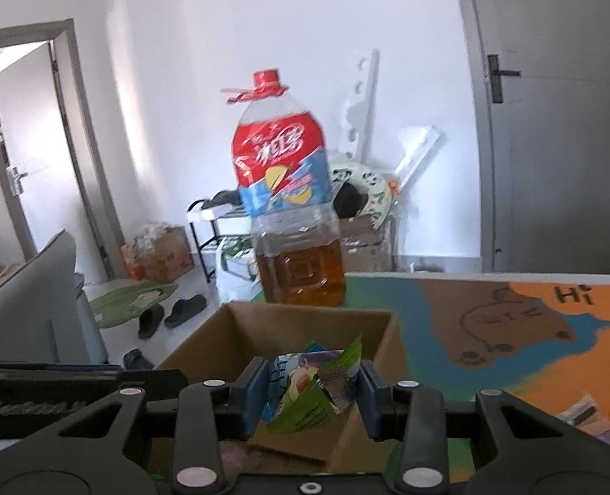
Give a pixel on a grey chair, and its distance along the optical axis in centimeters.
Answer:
[22,306], 38.5 centimeters

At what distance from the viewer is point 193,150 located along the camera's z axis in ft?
7.645

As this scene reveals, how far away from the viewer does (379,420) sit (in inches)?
3.59

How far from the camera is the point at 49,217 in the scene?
8.627 ft

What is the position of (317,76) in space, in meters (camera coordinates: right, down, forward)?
(0.059, -0.884, 1.846)

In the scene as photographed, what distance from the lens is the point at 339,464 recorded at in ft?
0.517

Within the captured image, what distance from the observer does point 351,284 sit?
0.539 metres

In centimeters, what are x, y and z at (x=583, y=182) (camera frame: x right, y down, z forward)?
(136.1, -34.7, 151.2)

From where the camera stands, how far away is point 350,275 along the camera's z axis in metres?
0.568

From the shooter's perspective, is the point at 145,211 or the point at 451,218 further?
the point at 145,211

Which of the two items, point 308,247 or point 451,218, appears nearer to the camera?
point 308,247

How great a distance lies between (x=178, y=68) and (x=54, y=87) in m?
1.054

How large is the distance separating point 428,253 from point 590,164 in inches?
39.52

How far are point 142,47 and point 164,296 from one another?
167.9cm

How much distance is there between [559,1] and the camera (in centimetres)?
121.1

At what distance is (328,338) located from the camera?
0.979 ft

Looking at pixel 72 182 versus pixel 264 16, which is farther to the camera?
pixel 72 182

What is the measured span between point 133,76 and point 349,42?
1.516 meters
